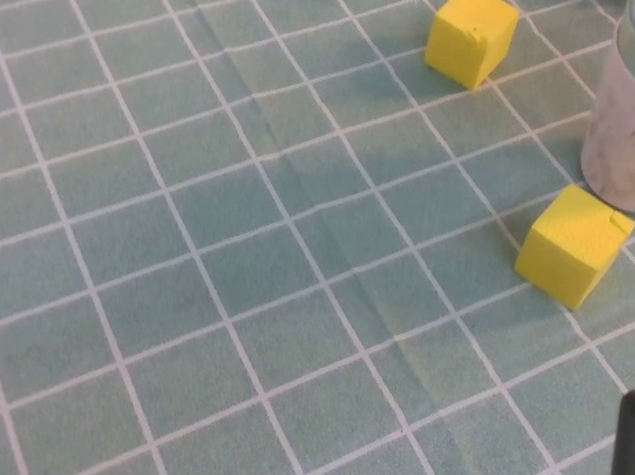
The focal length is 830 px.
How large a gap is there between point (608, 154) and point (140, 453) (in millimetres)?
251

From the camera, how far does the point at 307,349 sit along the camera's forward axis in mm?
370

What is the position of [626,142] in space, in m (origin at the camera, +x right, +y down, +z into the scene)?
(0.142, -0.044, 0.378)

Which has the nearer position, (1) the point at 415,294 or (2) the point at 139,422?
(2) the point at 139,422

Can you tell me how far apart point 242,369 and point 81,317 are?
7.5cm

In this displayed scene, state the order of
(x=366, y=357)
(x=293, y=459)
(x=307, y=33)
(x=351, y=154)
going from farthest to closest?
(x=307, y=33), (x=351, y=154), (x=366, y=357), (x=293, y=459)

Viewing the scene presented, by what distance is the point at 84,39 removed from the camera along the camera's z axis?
18.78 inches

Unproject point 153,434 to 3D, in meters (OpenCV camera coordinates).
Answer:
(-0.066, 0.080, 0.346)

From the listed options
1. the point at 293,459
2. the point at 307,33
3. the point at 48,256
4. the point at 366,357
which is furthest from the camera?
the point at 307,33

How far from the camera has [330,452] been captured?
0.343 meters

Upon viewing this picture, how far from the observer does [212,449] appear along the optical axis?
34.3 centimetres

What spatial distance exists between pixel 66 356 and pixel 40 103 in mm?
151

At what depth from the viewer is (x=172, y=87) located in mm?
458

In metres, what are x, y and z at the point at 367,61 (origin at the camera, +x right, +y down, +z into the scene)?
(0.029, -0.101, 0.476)

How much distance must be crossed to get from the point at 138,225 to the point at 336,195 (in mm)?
97

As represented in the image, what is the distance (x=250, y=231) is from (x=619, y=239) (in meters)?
0.171

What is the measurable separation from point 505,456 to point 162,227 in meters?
0.189

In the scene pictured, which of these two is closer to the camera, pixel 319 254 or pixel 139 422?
pixel 139 422

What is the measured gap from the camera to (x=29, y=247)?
1.298 ft

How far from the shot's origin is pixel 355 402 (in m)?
0.356

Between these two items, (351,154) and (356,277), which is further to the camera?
(351,154)

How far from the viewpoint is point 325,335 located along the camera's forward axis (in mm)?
374

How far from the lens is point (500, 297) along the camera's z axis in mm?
388
